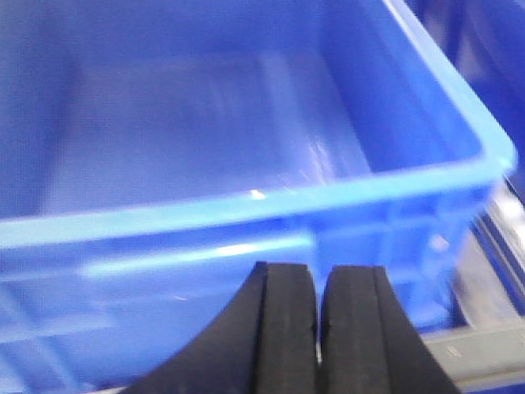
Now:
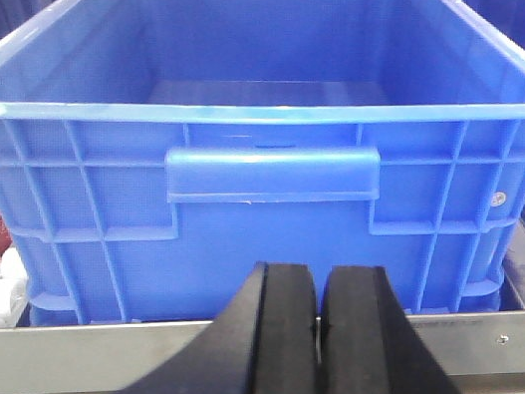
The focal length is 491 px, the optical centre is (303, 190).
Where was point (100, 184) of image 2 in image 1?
[17, 292]
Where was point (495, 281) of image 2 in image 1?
[442, 304]
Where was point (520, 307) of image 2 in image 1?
[467, 324]
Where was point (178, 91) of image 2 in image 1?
[106, 83]
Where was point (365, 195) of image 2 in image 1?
hidden
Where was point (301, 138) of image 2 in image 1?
[228, 230]
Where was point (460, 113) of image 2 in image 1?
[391, 188]
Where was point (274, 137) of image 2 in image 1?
[198, 234]
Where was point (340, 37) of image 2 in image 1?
[275, 9]
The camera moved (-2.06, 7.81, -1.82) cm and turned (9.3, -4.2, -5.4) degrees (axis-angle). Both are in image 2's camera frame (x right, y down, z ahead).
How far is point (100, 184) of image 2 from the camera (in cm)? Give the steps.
In image 1: (17, 292)
Lens distortion: small
Corrected for the turn = (17, 292) rotated by (-9.3, 4.2, 5.4) degrees = (40, 346)
Parallax in y = 346 - 184 = 162 px
Pixels from centre = 346 - 190 = 156 px
Depth = (focal length × move down - pixels from centre × move ahead) / parallax = (491 × 7.81 - 156 × (-1.82)) / 162 = (3834.71 - (-283.92)) / 162 = 4118.63 / 162 = 25.4 cm
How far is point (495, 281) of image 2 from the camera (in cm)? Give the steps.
In image 1: (442, 304)
Lens distortion: small
Corrected for the turn = (442, 304) rotated by (-9.3, 4.2, 5.4) degrees = (475, 412)
Parallax in y = 412 - 281 = 131 px
Pixels from centre = 412 - 190 = 222 px
Depth = (focal length × move down - pixels from centre × move ahead) / parallax = (491 × 7.81 - 222 × (-1.82)) / 131 = (3834.71 - (-404.04)) / 131 = 4238.75 / 131 = 32.4 cm
